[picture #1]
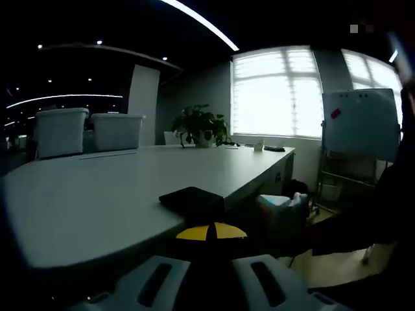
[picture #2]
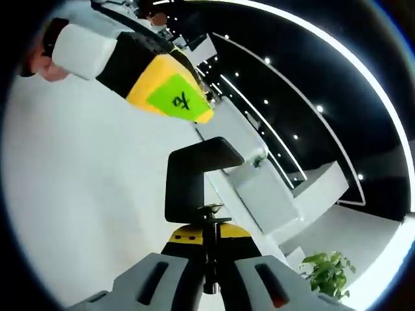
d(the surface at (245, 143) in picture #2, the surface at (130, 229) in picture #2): 0.68 m
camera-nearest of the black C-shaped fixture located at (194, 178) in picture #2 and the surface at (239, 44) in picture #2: The black C-shaped fixture located at (194, 178) in picture #2
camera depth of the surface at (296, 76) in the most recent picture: 2.14 m
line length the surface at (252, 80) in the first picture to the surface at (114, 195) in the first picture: 2.76 m
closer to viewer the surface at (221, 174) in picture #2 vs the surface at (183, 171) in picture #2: The surface at (183, 171) in picture #2
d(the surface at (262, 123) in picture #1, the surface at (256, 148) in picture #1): 1.63 m
